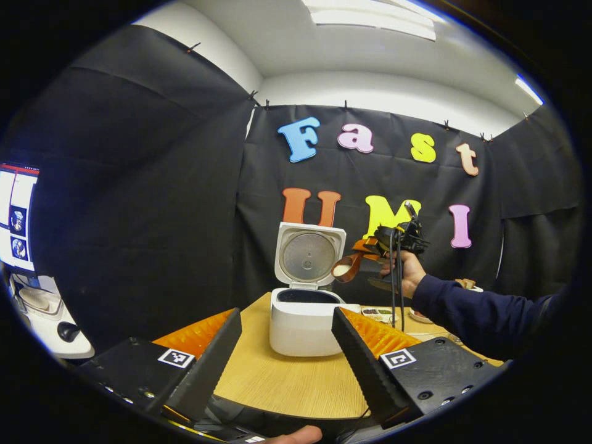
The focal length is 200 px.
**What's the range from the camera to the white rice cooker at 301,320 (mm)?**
366 mm

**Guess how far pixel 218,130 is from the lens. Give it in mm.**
857 mm

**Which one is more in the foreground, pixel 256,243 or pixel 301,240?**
Pixel 301,240

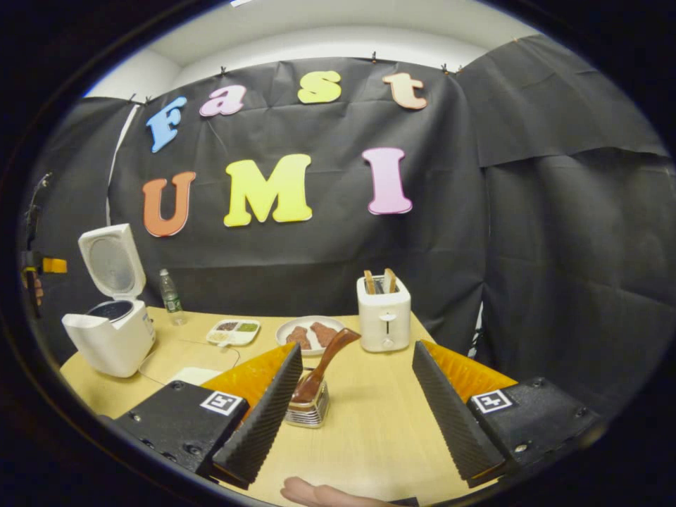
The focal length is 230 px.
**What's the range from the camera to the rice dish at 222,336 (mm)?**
587 mm

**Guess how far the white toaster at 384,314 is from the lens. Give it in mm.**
496 mm

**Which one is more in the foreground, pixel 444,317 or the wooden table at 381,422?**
The wooden table at 381,422

